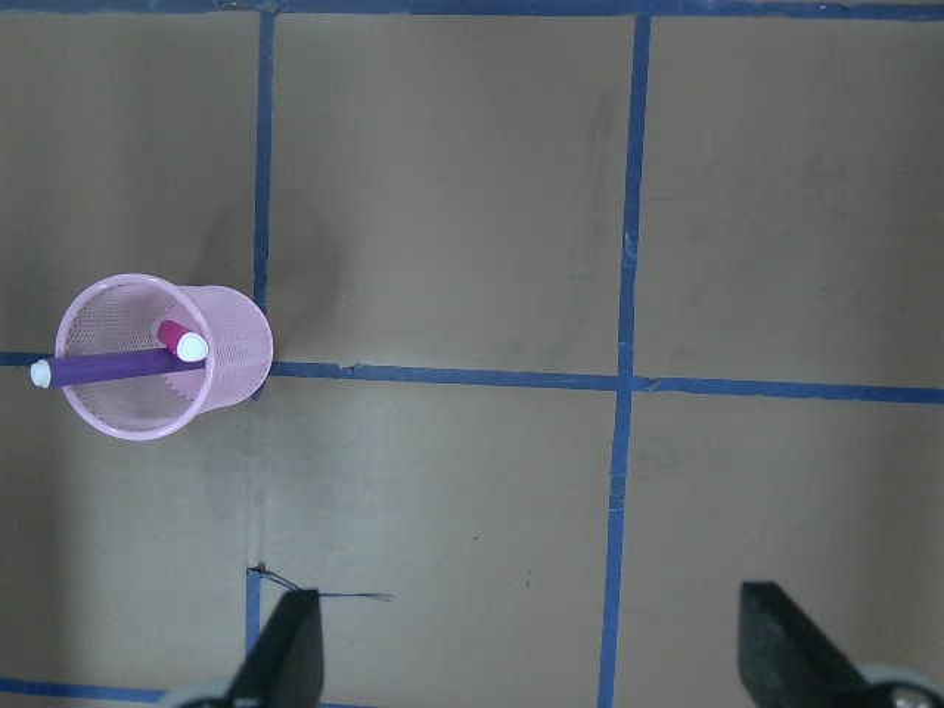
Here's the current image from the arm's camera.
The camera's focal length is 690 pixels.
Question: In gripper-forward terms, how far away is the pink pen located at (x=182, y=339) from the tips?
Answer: Around 19.0 cm forward.

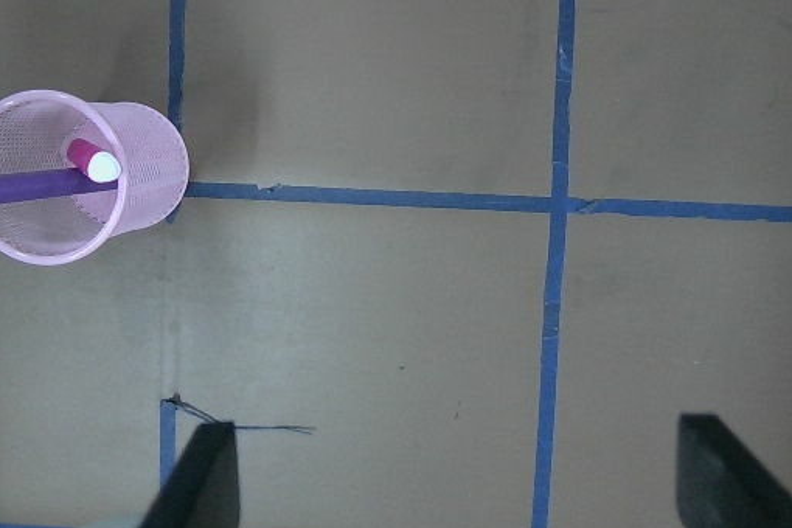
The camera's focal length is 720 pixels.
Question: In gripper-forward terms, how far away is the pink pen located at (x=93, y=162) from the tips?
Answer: Around 20.0 cm forward.

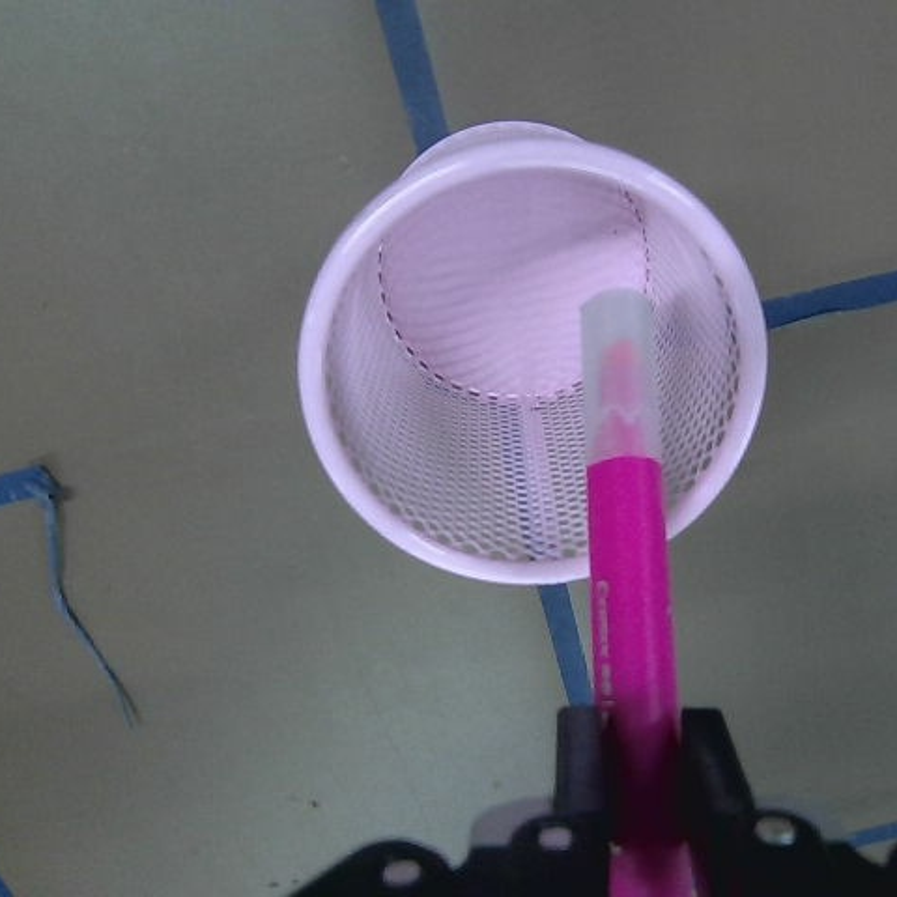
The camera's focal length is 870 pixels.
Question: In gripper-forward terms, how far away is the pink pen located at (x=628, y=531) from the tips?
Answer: Around 1.0 cm forward.

